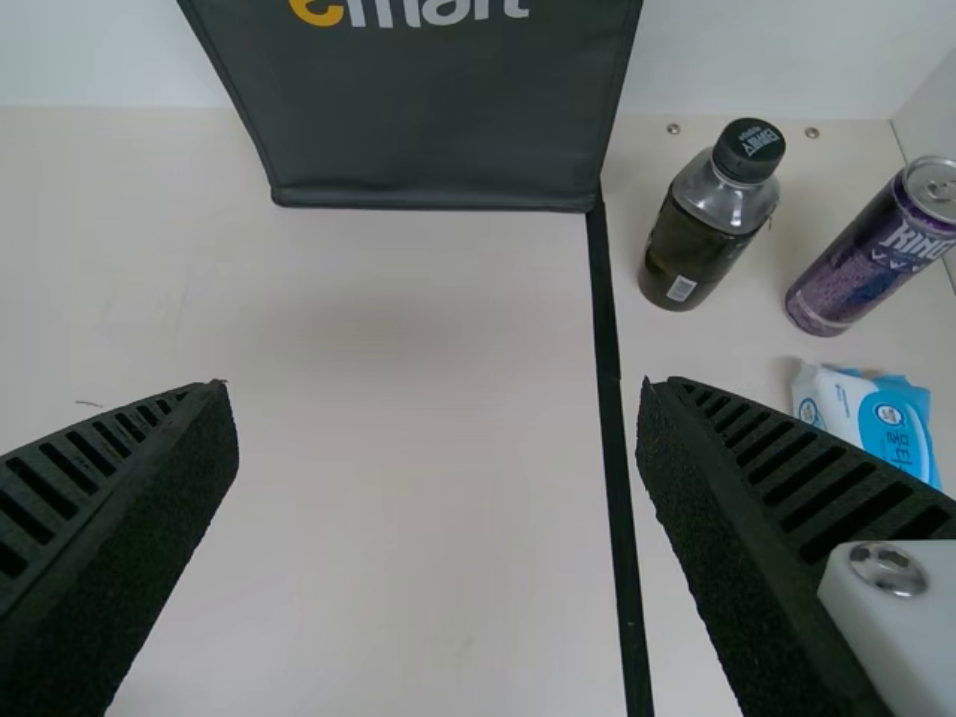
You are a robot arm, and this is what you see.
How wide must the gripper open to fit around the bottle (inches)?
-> 3 in.
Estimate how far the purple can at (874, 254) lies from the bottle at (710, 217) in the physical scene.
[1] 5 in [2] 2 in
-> [1]
